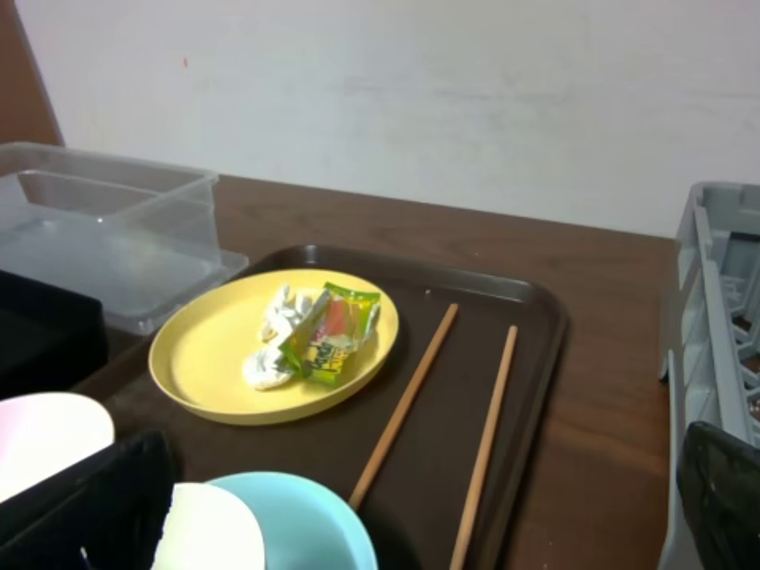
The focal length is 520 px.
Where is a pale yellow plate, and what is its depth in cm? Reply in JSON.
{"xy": [206, 339], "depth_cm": 41.1}
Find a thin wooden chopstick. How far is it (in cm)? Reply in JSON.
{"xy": [407, 398], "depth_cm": 34.8}
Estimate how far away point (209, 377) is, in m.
0.37
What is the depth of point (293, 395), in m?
0.35
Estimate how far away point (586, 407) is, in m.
0.34
